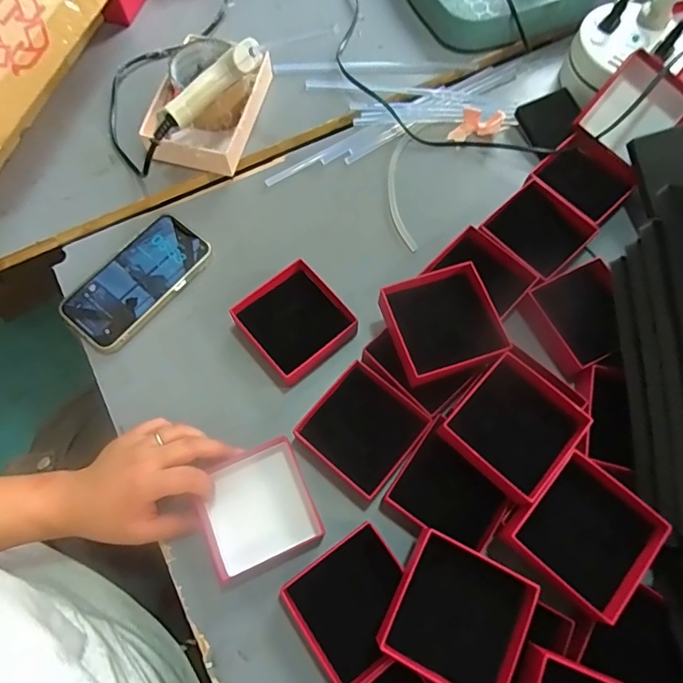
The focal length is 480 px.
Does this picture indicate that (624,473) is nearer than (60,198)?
Yes

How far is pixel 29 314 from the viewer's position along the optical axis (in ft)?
4.342

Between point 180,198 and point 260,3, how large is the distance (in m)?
0.312

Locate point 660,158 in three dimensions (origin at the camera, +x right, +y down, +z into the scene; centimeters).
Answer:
(33.1, -19.1, 49.7)

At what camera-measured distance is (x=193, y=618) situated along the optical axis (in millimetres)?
392

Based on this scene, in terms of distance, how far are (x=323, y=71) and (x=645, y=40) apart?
0.371m

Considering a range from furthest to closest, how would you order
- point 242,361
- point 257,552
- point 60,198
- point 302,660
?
1. point 60,198
2. point 242,361
3. point 257,552
4. point 302,660

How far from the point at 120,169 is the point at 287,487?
391mm

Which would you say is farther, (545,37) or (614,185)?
(545,37)

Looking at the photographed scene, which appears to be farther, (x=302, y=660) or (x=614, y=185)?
(x=614, y=185)

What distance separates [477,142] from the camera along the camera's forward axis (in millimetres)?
559

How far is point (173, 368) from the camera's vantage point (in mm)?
469

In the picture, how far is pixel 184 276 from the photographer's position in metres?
0.483

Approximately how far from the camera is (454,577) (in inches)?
14.28

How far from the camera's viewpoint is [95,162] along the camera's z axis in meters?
0.536

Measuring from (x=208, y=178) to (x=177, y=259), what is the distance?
113 mm

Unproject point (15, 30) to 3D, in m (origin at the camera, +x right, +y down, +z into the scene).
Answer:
(-0.303, -0.289, 0.452)

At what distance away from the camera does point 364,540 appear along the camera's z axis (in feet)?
1.336

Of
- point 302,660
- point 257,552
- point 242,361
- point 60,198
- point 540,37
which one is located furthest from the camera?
point 540,37

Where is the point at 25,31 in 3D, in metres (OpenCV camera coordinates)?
(-0.297, -0.292, 0.458)

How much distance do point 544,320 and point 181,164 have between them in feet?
1.359

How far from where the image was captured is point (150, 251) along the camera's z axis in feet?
1.626

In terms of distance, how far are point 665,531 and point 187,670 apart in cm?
43.8
